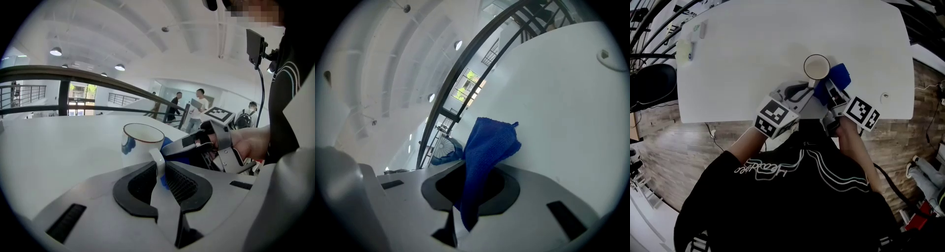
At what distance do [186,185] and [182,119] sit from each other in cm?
294.1

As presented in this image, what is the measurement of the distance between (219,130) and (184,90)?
4.652 metres

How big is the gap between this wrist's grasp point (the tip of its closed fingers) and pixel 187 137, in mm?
68

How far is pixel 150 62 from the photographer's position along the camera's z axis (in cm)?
323.7

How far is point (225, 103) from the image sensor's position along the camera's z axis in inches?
89.50

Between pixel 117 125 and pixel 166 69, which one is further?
pixel 166 69

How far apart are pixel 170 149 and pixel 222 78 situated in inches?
131.95

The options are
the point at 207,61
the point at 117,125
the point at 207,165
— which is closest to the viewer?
the point at 207,165

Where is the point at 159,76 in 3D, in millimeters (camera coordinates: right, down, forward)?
(11, -2346, 3180)

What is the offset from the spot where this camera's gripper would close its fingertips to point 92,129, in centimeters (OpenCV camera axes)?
(-27.5, -3.6, 12.5)

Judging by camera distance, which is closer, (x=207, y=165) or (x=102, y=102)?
(x=207, y=165)

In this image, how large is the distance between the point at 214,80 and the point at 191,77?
0.890 m

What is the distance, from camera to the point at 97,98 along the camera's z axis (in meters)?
4.318

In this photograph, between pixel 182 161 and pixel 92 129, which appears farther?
pixel 92 129

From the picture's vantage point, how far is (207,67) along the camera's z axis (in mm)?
2096

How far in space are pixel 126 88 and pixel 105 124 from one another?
1.390 feet

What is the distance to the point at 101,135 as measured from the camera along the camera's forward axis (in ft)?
0.753

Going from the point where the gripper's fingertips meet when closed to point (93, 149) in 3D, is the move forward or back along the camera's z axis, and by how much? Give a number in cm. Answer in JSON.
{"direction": "forward", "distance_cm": 5.1}

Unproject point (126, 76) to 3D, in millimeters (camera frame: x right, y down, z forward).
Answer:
(-2216, -3286, 4211)

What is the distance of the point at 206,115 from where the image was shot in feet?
0.513

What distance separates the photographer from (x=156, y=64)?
10.211 feet

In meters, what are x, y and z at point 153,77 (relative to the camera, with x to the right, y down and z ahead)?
(-0.308, -2.364, 3.362)

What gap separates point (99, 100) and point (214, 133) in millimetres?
6540

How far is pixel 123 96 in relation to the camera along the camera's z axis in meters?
4.369

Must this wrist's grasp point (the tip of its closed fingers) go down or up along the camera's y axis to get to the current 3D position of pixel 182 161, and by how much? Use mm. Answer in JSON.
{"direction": "down", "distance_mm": 23}

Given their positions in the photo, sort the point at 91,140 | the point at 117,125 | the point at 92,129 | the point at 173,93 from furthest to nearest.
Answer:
the point at 173,93
the point at 117,125
the point at 92,129
the point at 91,140

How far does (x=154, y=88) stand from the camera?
13.517ft
